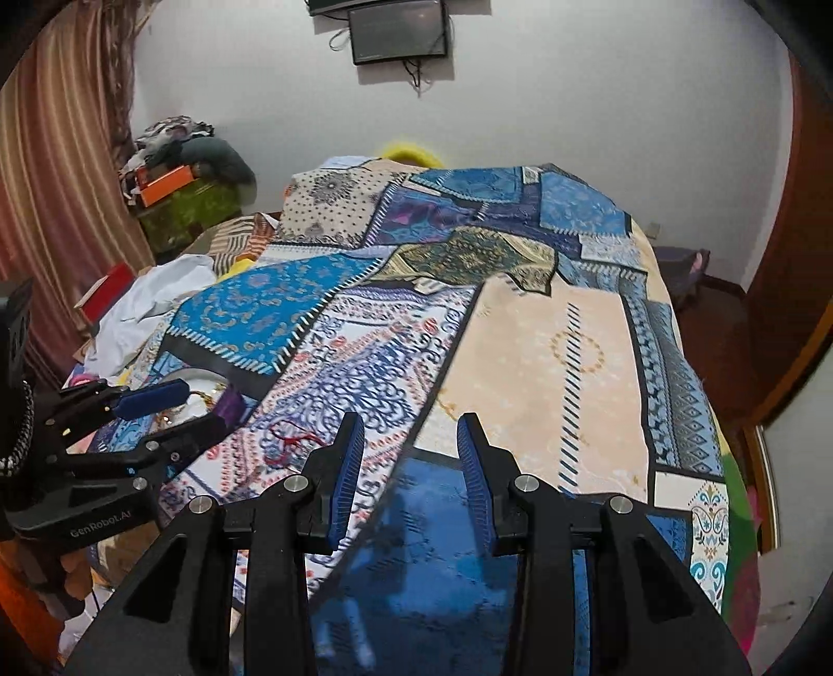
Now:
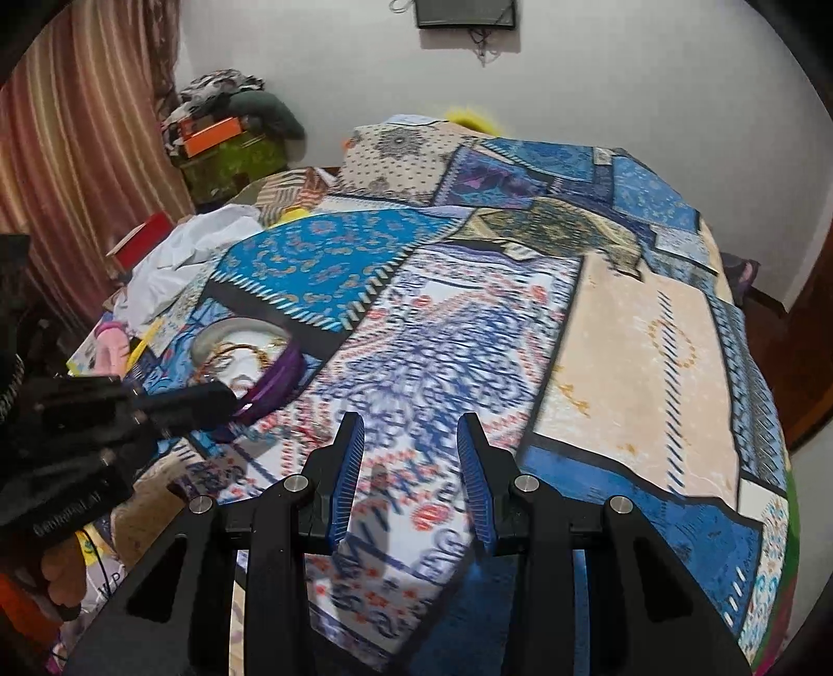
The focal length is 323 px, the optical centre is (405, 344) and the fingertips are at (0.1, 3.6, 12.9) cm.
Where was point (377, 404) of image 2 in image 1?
[289, 432]
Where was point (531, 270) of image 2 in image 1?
[428, 304]
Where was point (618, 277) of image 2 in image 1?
[523, 296]
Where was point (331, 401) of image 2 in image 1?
[256, 431]
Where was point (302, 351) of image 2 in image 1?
[241, 393]
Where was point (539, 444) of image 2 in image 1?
[417, 456]
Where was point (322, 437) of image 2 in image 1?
[249, 461]
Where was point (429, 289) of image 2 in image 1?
[345, 331]
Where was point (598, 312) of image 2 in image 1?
[493, 334]
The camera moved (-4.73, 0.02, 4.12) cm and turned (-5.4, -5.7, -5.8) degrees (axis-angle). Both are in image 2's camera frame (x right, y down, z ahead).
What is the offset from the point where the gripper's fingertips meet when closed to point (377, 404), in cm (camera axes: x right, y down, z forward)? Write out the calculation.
In image 1: (289, 432)
Lens distortion: too large to triangulate
Estimated depth ≈ 17.4 cm
Right of the camera = (x − centre x) × depth / focal length = (377 − 405) × 17.4 / 323 = -1.5 cm
Down from the camera = (y − centre y) × depth / focal length = (404 − 344) × 17.4 / 323 = 3.2 cm
From the fingertips = (right, down, depth) − fingertips = (-1.5, 3.2, 17.4) − (0.1, 3.6, 12.9) = (-1.6, -0.4, 4.5) cm
Is that point where the fingertips would close? no
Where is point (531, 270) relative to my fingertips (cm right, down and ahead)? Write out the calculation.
In image 1: (428, 304)
Lens distortion: too large to triangulate
Estimated depth ≈ 24.1 cm
Right of the camera ≈ 10.1 cm
Down from the camera ≈ -5.9 cm
From the fingertips = (right, down, depth) − fingertips = (10.1, -5.9, 24.1) − (0.1, 3.6, 12.9) = (10.0, -9.5, 11.2) cm
Is that point where the fingertips would close? no
